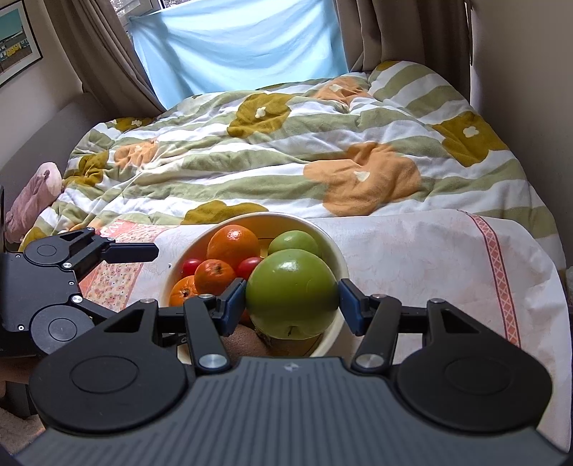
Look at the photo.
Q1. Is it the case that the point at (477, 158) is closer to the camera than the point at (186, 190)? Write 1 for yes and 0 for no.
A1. 1

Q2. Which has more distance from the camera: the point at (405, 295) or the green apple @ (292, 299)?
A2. point at (405, 295)

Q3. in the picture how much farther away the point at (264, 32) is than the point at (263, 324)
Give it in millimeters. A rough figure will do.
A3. 1004

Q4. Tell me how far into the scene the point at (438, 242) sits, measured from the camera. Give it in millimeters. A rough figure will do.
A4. 263

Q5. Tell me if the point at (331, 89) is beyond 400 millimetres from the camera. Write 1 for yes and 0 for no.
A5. 1

